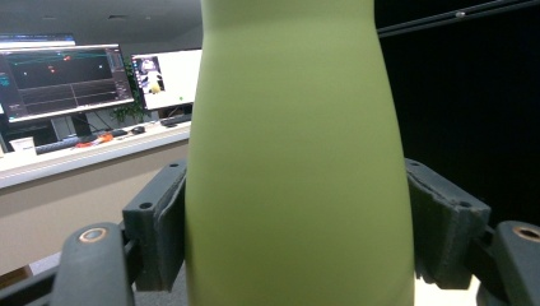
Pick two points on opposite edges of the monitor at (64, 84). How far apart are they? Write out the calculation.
Real size ≈ 34.9 cm
Edge pixels: (59, 47), (68, 114)
Size in pixels = √((68 − 59)² + (114 − 47)²) = 68 px
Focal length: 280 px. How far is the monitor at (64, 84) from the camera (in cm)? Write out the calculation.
Distance from the camera = focal length × real size ÷ size in pixels = 280 × 34.9 ÷ 68 = 143.7 cm
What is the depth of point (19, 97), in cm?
137.3
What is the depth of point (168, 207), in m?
0.075
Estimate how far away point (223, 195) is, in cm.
6.5
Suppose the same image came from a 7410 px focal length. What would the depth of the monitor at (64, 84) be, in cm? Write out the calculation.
Distance from the camera = focal length × real size ÷ size in pixels = 7410 × 34.9 ÷ 68 = 3803.1 cm
